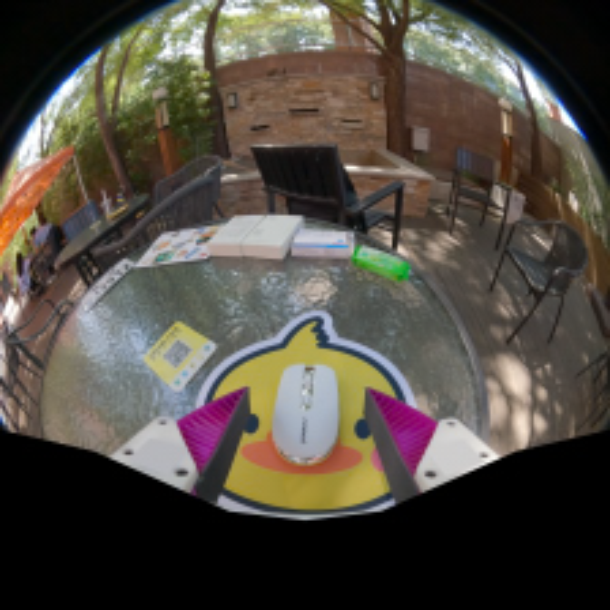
(1) What's nearer the camera in this picture, the point at 385,170 or the point at 360,216?
Solution: The point at 360,216
(2) The point at 132,344 or the point at 486,412: which one is nearer the camera?
Solution: The point at 486,412
(3) Identify whichever of the point at 418,159 and the point at 290,358 lies farther from the camera.
Solution: The point at 418,159
(4) Is the separation between the point at 328,123 and the camera under 100 cm?
Solution: No
